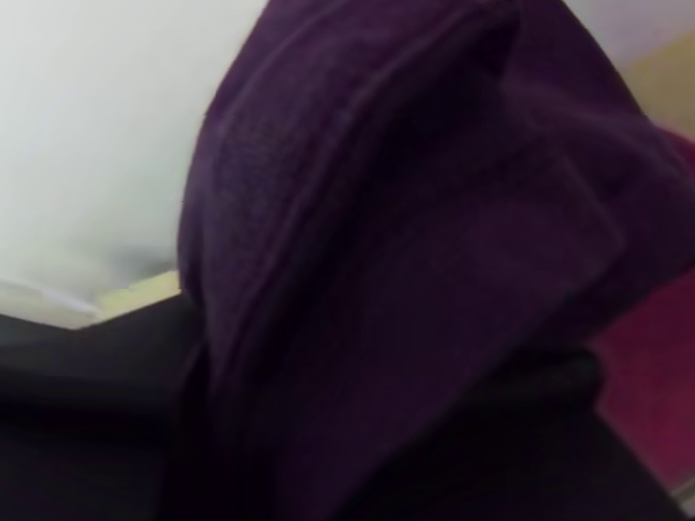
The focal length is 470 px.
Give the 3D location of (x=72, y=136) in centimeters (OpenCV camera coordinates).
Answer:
(-32.4, -13.9, 46.9)

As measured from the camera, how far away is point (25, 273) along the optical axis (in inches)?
38.33

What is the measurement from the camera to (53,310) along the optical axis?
4.455 feet

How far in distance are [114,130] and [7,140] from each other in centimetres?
15.8

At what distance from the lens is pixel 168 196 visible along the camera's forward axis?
0.628 metres

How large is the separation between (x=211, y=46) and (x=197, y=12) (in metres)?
0.043

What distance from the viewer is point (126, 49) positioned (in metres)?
0.351

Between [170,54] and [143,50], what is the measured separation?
0.026m

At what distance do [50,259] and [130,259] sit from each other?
0.209 m

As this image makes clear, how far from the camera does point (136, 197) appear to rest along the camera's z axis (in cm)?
62.4

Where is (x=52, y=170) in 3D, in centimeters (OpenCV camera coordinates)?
(-39.7, -11.0, 53.2)

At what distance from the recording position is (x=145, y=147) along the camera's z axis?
508mm

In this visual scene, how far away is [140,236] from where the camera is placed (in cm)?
75.8

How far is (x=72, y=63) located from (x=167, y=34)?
10.8 cm

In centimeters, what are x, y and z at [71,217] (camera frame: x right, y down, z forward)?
(-45.3, -5.6, 67.4)

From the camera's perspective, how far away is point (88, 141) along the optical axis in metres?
0.483

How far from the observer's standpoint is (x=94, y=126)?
457 mm
